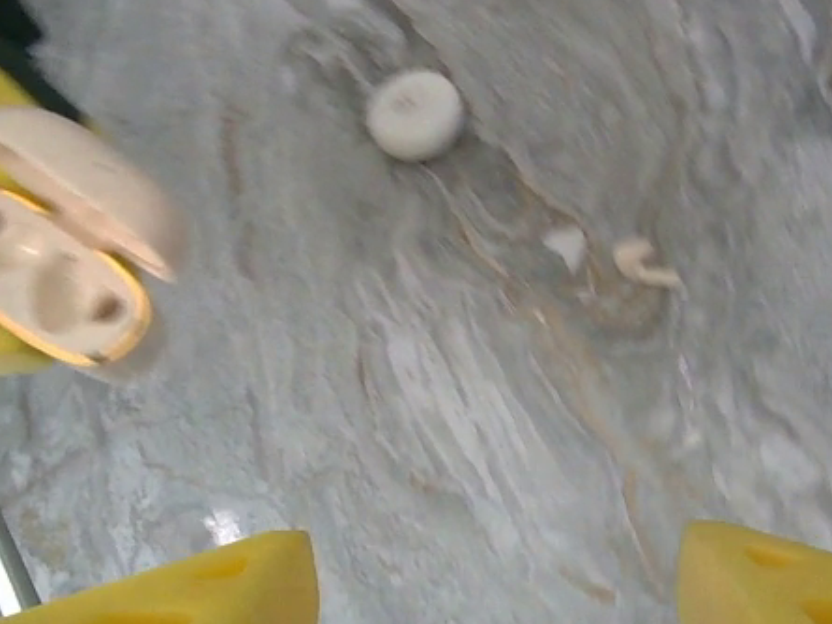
Q1. Toward the small pale round blob: does the case lid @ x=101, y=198 go closer to the camera or farther from the camera?
A1. farther

Q2. In terms of width, is the small pale round blob smaller than 1 in?
A2. no

Q3. To place the small pale round blob at the case lid, which direction across the image would it travel, left or right?
A3. left

